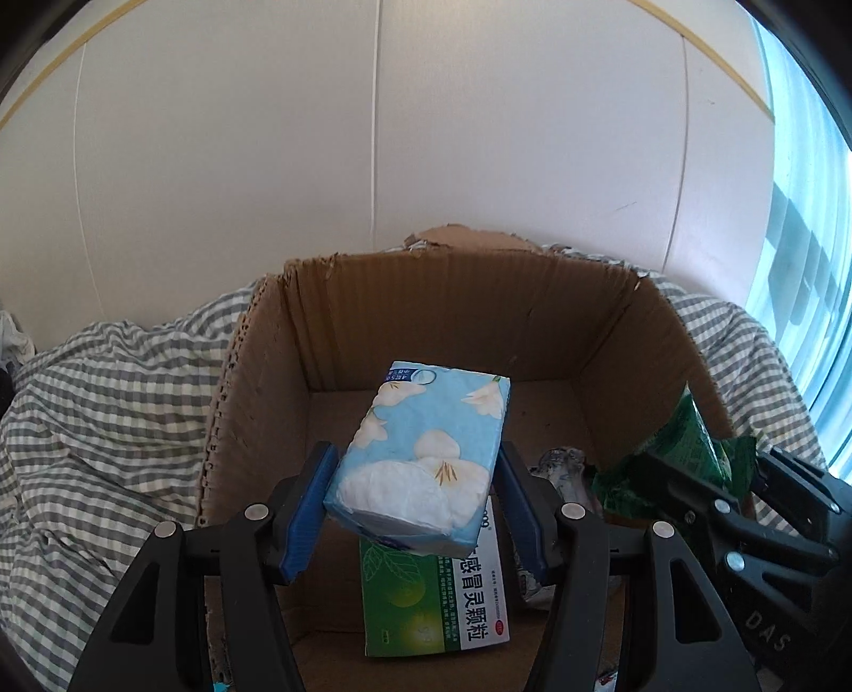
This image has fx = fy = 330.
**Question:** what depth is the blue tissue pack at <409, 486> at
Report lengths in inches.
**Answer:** 3.7 in

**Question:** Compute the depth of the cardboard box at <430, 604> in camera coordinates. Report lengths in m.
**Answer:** 0.136 m

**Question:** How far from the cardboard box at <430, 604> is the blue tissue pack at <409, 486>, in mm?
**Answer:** 97 mm

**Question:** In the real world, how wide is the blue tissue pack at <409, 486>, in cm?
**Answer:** 4.7 cm

